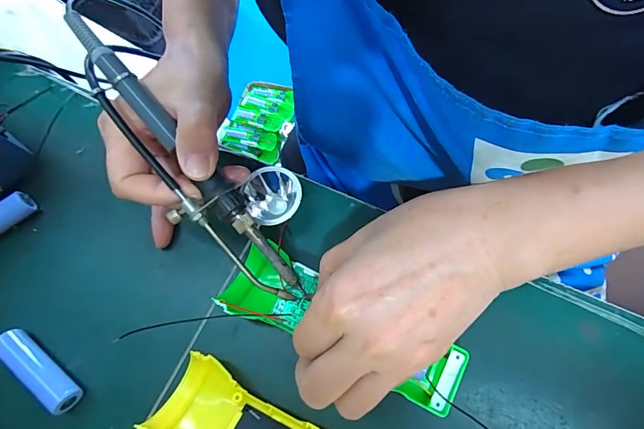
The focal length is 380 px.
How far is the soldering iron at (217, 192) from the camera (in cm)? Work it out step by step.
Opposite edges: (65, 18), (302, 287)
Actual size across the line of sight ≈ 21.7 cm
Size in the image = √((302 − 65)² + (287 − 18)²) = 359 px
Distance from the camera = focal length × actual size / size in the image = 380 × 21.7 / 359 = 23.0 cm
